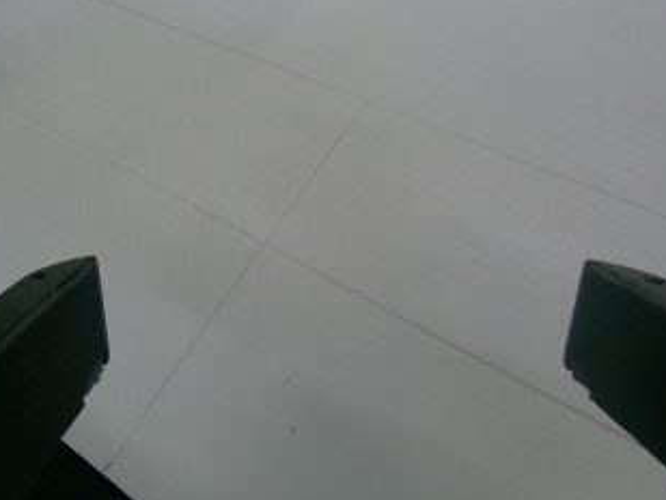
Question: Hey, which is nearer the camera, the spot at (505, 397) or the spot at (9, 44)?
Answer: The spot at (505, 397)

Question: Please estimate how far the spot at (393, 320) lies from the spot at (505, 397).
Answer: Around 4.9 cm

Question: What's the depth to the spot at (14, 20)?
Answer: Around 27.8 cm

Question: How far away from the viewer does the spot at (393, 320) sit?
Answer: Around 19.0 cm

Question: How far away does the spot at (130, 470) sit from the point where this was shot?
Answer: Around 16.7 cm

